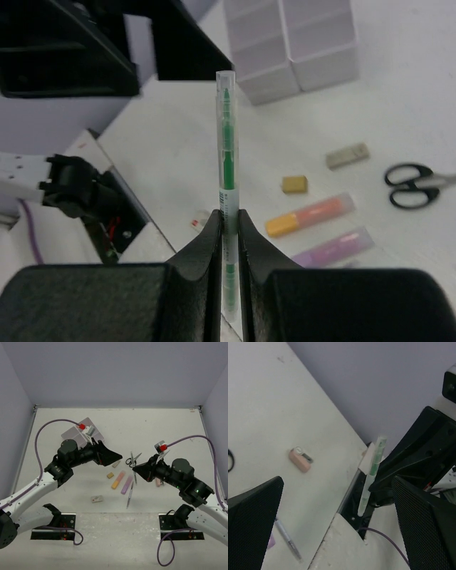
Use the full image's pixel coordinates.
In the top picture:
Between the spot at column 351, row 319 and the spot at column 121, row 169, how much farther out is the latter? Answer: ~57.9 centimetres
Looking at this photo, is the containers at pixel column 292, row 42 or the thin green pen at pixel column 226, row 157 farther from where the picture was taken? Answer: The containers
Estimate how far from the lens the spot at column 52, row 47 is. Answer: ~13.1 centimetres
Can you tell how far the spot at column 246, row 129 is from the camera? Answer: ~49.2 centimetres
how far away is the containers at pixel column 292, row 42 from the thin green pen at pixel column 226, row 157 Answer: ~36.3 centimetres
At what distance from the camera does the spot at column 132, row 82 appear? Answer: ~12.9 centimetres
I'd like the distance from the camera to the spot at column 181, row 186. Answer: ~50.7 centimetres
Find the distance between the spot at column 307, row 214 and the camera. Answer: ~36.4 centimetres
